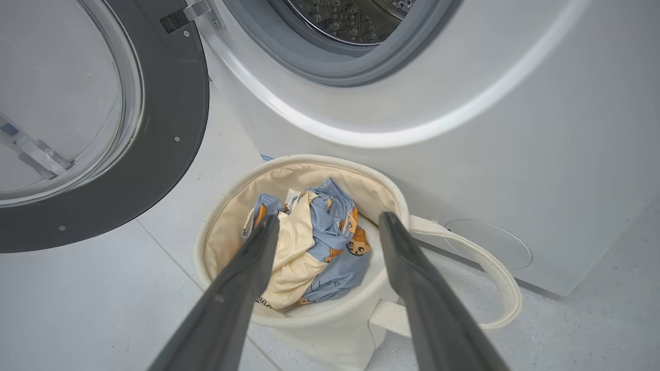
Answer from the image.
<question>Find the depth of pixel (92, 76).</question>
<answer>0.312 metres</answer>
<question>Is the distance from the camera to pixel (295, 119) smaller than the distance from the camera to pixel (427, 102)?</question>
<answer>no</answer>
<question>Can you tell me whether pixel (363, 103) or pixel (193, 98) is closer to the camera?</question>
<answer>pixel (363, 103)</answer>
<question>Say the depth of pixel (300, 294).</question>
<answer>0.341 metres</answer>
<question>camera to pixel (183, 64) distance pls</question>
<answer>0.372 metres</answer>
<question>Quick check: how far is pixel (295, 119) from pixel (363, 103)?</question>
<answer>0.140 metres</answer>
<question>Please determine how far apart pixel (183, 64) and pixel (92, 76) are.</question>
<answer>0.113 metres</answer>
